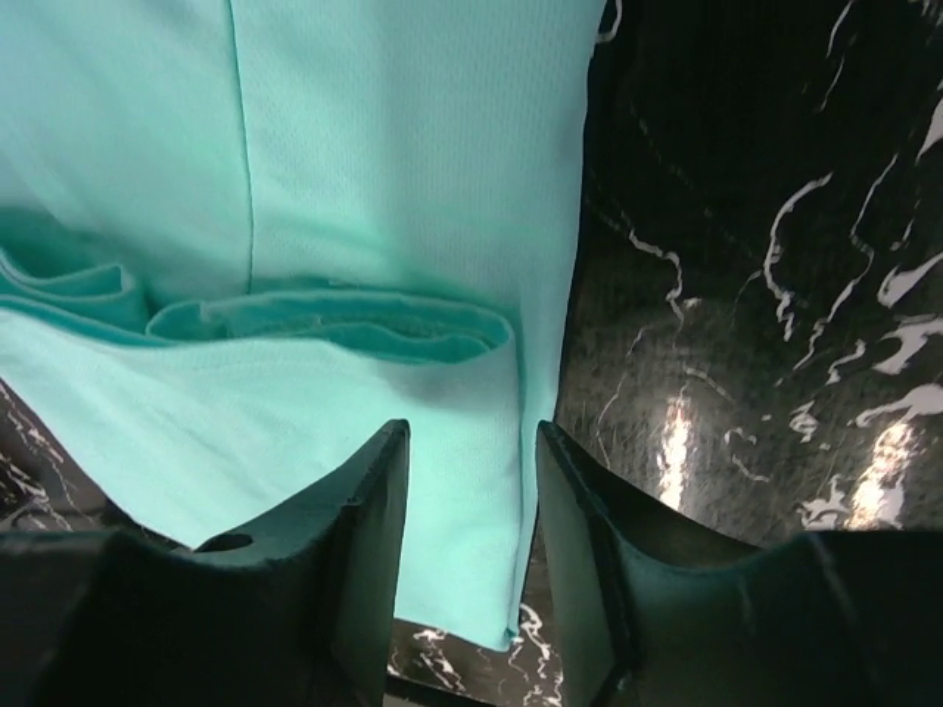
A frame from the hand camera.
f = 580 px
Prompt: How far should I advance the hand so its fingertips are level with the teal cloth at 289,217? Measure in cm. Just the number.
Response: 3.9

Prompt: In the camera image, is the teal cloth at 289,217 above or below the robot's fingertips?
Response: above

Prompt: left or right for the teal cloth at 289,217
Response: left

